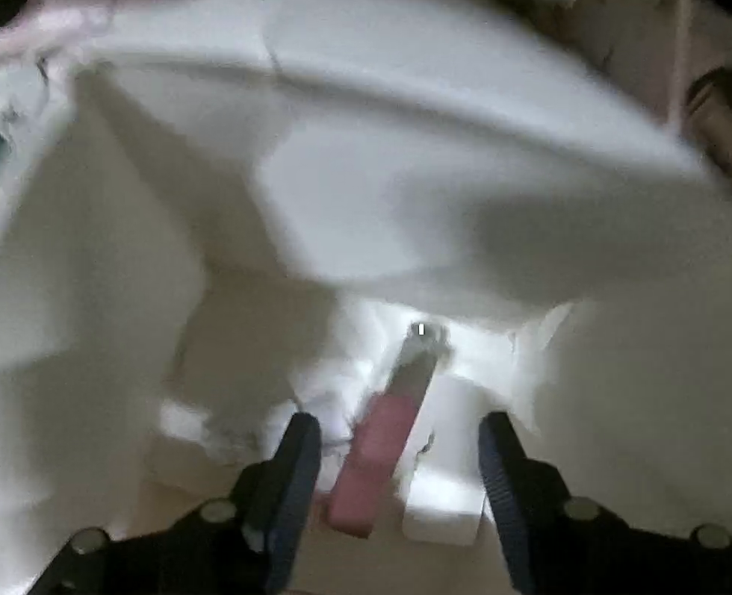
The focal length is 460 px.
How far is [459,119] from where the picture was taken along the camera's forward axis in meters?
0.079

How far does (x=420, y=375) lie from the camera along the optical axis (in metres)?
0.201

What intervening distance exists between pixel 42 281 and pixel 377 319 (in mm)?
145

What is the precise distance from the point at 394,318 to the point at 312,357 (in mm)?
42

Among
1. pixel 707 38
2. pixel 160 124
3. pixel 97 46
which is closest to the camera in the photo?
pixel 97 46

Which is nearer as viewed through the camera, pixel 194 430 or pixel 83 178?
pixel 83 178

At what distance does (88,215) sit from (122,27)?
2.04 inches

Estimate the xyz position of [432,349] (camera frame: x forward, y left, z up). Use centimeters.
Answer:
(20.8, -3.1, -2.4)

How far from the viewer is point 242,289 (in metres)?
0.204

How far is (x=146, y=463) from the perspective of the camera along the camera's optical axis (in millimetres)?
175

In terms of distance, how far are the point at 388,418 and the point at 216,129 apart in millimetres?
134

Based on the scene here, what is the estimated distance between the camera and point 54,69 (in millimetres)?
215

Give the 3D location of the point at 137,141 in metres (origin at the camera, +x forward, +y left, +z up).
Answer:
(0.106, 0.062, 0.041)

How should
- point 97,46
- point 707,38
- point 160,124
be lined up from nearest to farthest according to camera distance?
point 97,46
point 160,124
point 707,38

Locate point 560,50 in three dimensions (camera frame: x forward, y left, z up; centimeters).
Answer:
(17.7, -8.9, 11.7)

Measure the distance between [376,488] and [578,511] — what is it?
122mm

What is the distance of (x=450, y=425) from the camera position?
0.202 metres

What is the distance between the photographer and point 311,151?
0.100 m

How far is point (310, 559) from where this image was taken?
18.2 centimetres

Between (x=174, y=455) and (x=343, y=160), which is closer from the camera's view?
(x=343, y=160)

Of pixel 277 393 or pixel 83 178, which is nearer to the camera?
pixel 83 178

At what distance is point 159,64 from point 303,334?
142 millimetres

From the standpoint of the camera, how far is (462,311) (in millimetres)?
198
